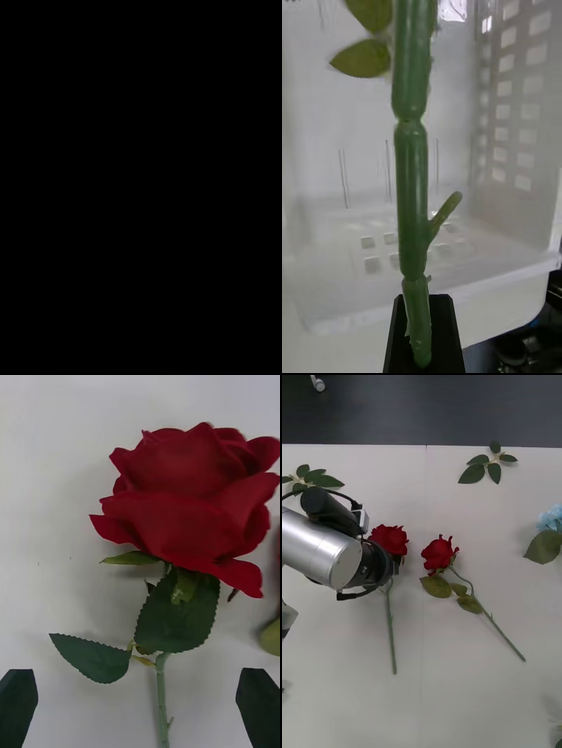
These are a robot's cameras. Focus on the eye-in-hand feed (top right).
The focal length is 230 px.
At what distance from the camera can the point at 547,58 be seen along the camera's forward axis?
0.661 ft

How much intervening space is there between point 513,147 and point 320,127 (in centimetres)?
20.6

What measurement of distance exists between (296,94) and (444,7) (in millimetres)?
173

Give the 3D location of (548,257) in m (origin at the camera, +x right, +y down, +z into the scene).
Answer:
(0.130, 0.070, 0.228)

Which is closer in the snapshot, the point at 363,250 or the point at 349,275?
the point at 349,275

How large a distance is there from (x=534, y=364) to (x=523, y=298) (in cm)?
175.0

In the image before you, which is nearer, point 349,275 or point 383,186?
point 349,275

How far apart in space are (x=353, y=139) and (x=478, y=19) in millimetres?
187

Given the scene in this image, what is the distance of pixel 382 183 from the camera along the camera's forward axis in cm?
26.2

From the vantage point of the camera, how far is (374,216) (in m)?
0.269

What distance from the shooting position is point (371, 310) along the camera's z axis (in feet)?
0.584

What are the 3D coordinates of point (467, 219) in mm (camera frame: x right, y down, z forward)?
(63, 42, 301)

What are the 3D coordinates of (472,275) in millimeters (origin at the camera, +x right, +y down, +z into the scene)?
(49, 82, 212)

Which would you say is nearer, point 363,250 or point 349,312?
point 349,312

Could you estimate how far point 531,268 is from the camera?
22.0 centimetres

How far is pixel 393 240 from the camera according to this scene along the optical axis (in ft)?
0.856

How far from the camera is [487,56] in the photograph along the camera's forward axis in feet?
0.847

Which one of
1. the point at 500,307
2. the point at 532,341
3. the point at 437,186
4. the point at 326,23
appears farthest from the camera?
the point at 532,341

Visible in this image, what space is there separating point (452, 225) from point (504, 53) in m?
0.204

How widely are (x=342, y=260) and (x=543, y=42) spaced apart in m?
0.278

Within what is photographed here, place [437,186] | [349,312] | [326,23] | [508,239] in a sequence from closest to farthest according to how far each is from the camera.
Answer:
[349,312] < [326,23] < [508,239] < [437,186]

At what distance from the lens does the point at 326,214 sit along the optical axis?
253mm

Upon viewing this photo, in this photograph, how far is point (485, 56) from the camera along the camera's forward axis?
0.258 m
